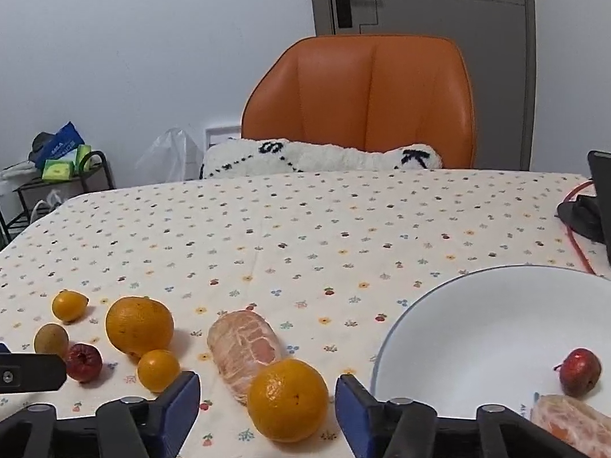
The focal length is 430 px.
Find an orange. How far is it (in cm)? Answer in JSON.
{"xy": [287, 398], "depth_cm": 18.8}
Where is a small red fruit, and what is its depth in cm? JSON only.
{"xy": [83, 359], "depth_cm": 24.6}
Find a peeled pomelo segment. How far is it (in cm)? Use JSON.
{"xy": [592, 426], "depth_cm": 14.5}
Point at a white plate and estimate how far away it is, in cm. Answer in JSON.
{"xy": [487, 336], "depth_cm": 22.1}
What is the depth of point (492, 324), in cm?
22.3
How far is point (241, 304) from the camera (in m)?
0.304
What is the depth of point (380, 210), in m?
0.405
